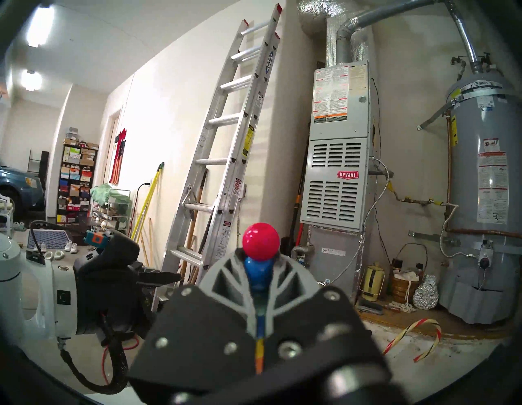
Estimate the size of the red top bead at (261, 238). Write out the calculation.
Actual size ≈ 2.0 cm
Edge pixels: (261, 222), (261, 261)
Size in pixels = 261 − 222 = 39 px
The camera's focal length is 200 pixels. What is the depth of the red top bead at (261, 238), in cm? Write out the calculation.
Distance from the camera = focal length × actual size / size in pixels = 200 × 2.0 / 39 = 10.3 cm
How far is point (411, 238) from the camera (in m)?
1.414
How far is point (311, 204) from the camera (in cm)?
117.6
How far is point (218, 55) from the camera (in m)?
1.773
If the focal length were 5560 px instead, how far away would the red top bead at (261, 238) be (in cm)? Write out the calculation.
Distance from the camera = focal length × actual size / size in pixels = 5560 × 2.0 / 39 = 285.1 cm
